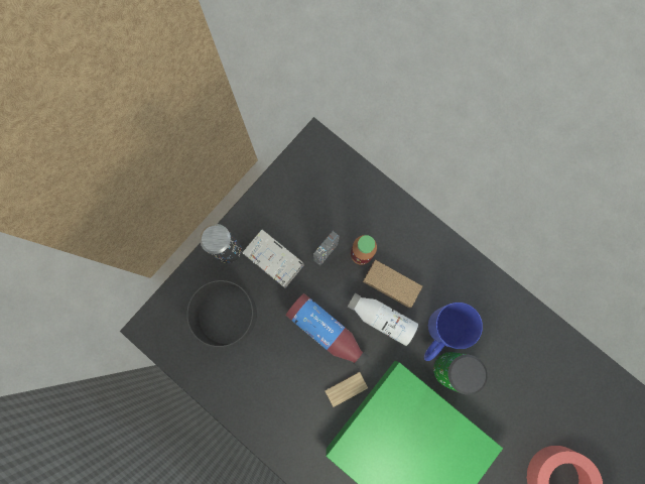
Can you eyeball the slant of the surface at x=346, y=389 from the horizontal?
Approximately 0 degrees
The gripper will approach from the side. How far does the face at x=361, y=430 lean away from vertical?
Approximately 90 degrees
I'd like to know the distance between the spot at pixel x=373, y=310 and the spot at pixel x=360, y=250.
Approximately 123 millimetres
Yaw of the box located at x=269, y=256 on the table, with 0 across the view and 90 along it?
Approximately 39 degrees
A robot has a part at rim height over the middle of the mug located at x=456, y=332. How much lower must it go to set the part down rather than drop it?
Approximately 94 millimetres
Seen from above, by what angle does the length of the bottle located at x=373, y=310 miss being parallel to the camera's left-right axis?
Approximately 30 degrees
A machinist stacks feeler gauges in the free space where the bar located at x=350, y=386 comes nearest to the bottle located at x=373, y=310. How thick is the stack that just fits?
Approximately 86 millimetres
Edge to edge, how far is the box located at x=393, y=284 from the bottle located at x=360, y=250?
Approximately 7 millimetres
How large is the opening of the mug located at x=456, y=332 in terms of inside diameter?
Approximately 78 millimetres
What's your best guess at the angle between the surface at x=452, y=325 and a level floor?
Approximately 0 degrees
